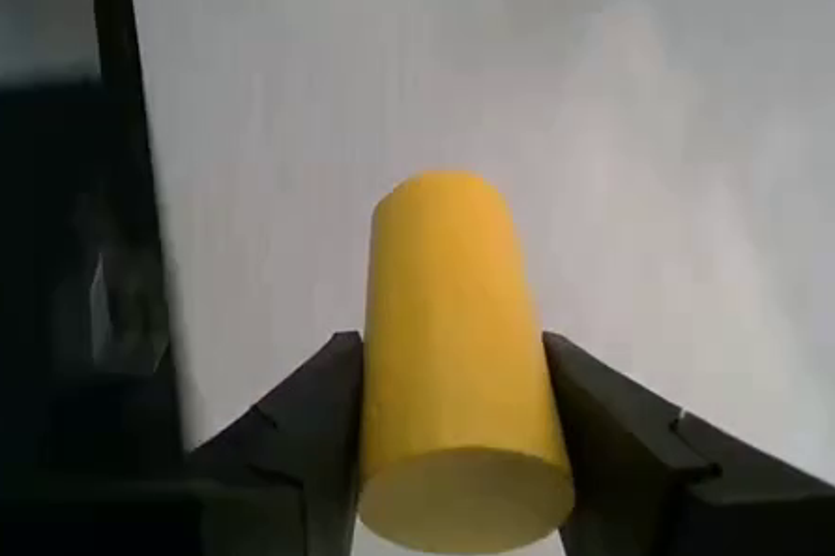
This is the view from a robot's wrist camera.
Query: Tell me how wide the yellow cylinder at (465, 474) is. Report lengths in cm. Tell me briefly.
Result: 2.7 cm
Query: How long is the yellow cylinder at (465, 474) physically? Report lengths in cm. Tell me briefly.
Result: Maybe 6.6 cm.
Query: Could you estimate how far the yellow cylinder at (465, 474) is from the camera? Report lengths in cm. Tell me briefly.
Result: About 7.7 cm from the camera.
